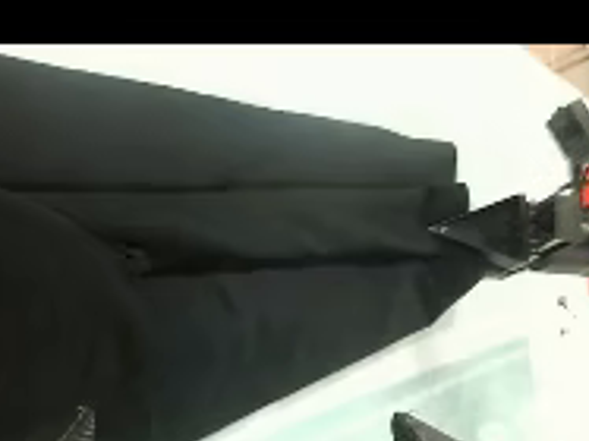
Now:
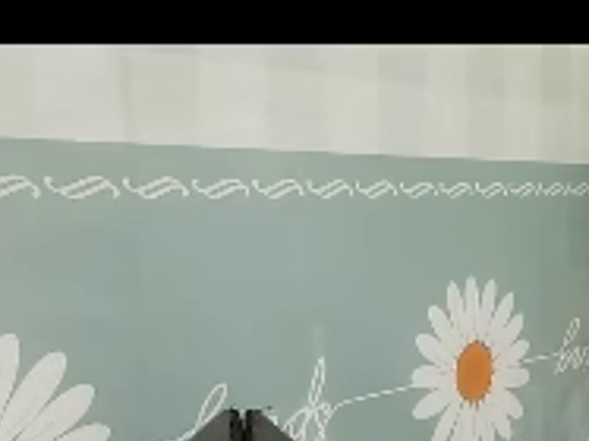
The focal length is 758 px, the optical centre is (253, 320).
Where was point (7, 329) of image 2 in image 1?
out of view
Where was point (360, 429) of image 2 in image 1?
out of view
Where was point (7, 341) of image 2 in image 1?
out of view
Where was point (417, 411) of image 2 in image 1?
out of view
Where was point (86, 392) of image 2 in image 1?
out of view
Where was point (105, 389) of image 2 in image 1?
out of view
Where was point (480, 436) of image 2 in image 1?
out of view
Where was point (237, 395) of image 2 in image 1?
out of view
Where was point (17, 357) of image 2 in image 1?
out of view
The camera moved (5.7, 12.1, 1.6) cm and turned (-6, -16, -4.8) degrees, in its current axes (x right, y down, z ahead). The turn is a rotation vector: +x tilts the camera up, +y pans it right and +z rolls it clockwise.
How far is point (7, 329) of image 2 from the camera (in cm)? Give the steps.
In image 1: out of view, so can't triangulate
Depth by eye ≈ 29.0 cm
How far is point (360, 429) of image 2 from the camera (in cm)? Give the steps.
In image 1: out of view, so can't triangulate
Depth by eye ≈ 41.1 cm
